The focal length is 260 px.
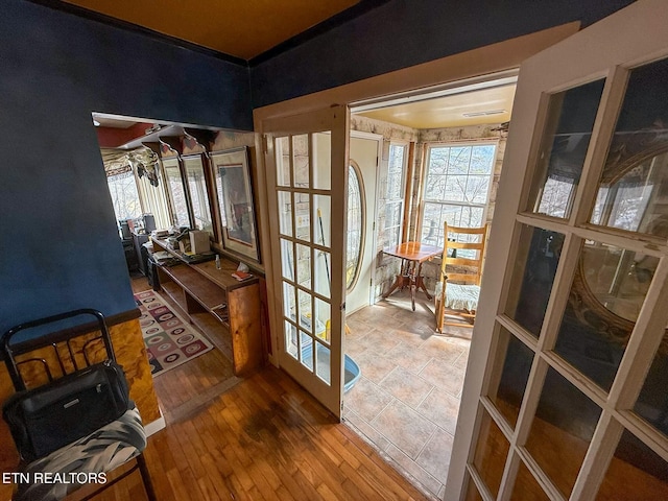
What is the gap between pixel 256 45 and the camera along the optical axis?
4.86ft

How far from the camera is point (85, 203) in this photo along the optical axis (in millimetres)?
1302

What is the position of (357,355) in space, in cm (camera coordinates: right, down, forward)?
(23, 103, 257)

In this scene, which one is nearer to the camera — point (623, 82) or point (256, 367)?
point (623, 82)

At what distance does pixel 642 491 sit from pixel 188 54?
237 centimetres

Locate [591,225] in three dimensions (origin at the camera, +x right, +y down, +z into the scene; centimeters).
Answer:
(60, -6, 62)

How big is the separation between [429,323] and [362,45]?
111 inches

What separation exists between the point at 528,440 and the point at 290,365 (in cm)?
168

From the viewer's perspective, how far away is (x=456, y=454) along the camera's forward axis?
116cm

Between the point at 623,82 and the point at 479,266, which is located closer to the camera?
the point at 623,82

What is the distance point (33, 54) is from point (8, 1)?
6.7 inches

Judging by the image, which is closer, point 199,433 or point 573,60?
point 573,60

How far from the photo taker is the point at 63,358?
4.49 feet

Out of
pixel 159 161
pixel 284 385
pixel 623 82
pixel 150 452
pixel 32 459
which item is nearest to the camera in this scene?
pixel 623 82

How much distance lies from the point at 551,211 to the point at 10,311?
219 cm

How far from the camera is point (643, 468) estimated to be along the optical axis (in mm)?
562

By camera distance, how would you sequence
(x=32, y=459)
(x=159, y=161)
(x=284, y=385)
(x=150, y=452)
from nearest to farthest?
(x=32, y=459) → (x=150, y=452) → (x=284, y=385) → (x=159, y=161)

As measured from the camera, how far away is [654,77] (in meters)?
0.55

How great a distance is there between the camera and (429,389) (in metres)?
2.15

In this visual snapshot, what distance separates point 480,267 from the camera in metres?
2.92

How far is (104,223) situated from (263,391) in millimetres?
1569

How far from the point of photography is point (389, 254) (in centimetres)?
330

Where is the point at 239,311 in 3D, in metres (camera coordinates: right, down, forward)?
(-0.74, 0.48, 2.06)
